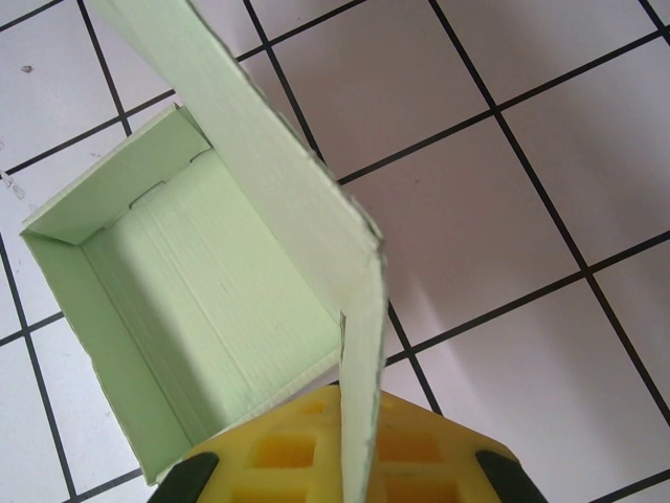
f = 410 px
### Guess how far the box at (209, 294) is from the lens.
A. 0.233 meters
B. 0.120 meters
A. 0.233 meters

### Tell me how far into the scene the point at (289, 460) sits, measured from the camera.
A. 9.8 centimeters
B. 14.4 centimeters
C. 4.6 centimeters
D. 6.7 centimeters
D. 6.7 centimeters

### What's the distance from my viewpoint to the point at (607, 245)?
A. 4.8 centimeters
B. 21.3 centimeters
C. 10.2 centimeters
B. 21.3 centimeters

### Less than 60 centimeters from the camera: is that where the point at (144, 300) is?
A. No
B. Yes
B. Yes

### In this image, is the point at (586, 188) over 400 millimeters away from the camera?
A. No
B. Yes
A. No

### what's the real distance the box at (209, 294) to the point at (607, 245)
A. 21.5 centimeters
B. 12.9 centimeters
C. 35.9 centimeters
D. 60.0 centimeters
A. 21.5 centimeters

